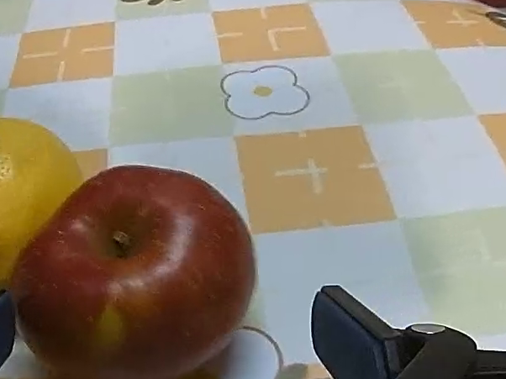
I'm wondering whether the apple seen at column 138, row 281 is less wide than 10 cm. Yes.
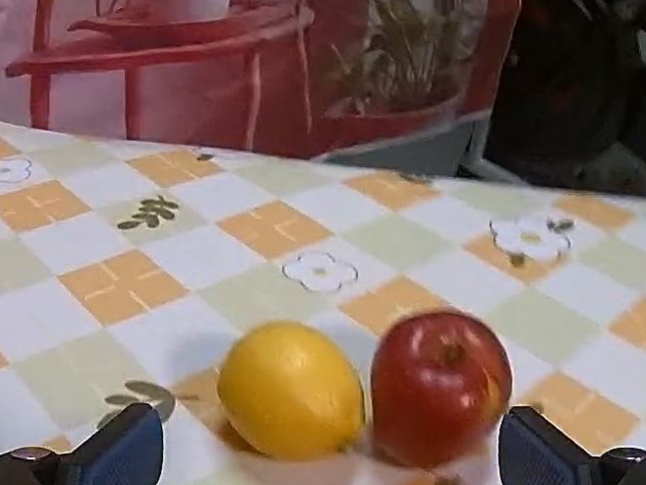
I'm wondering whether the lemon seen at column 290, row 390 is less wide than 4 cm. No.
